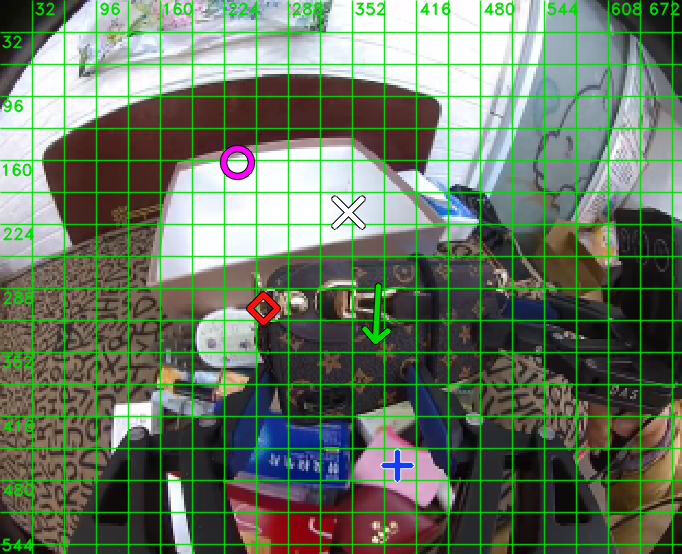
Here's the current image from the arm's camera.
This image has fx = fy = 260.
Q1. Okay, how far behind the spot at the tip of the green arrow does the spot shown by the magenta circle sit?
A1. Roughly 24.3 cm.

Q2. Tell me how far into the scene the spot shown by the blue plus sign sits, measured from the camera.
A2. Looks like 17.1 cm.

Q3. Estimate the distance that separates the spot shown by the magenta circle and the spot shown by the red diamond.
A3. Estimated: 36.7 cm.

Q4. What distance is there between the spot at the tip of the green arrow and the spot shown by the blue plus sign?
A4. They're about 12.6 cm apart.

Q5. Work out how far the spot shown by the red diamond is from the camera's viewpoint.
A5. 10.1 cm, roughly.

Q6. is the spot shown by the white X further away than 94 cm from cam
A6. Nope

